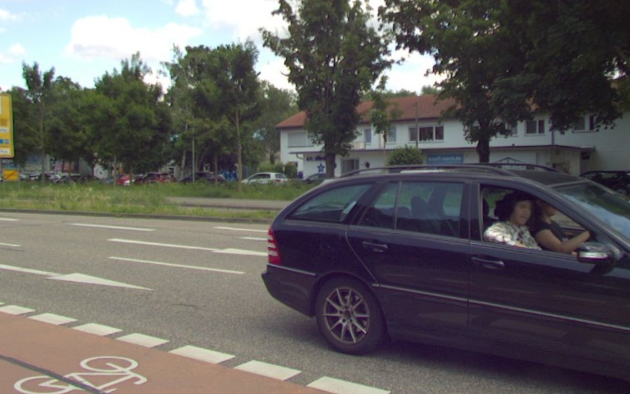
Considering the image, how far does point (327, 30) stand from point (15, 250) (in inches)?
1198

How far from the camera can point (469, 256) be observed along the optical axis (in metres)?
4.68

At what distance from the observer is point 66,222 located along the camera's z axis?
1873 cm

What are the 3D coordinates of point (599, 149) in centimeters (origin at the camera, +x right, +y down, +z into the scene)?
(2167, -357, 5135)

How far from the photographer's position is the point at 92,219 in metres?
19.6

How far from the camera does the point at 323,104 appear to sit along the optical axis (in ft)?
134

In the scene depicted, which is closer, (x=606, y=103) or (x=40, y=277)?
(x=40, y=277)

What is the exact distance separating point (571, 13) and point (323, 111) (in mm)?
22134

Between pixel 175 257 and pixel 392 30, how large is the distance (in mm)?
28216

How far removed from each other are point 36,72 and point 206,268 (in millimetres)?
42757

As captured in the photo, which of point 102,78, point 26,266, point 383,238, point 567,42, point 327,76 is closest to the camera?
point 383,238

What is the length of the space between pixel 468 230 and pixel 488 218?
1.51ft

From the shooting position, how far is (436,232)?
485 cm

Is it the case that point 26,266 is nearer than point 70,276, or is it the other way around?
point 70,276

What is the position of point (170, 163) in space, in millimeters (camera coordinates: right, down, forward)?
(-16568, -3780, 75108)

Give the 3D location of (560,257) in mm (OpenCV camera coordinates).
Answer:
(1518, 360, 4192)

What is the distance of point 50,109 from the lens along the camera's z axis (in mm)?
47746

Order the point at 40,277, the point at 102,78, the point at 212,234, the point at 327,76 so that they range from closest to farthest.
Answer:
the point at 40,277 → the point at 212,234 → the point at 327,76 → the point at 102,78

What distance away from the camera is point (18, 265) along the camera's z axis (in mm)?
10328

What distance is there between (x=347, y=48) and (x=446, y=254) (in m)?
32.6

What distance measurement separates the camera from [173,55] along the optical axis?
65124 millimetres

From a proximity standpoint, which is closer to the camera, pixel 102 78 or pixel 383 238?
pixel 383 238

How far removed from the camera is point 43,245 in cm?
1293
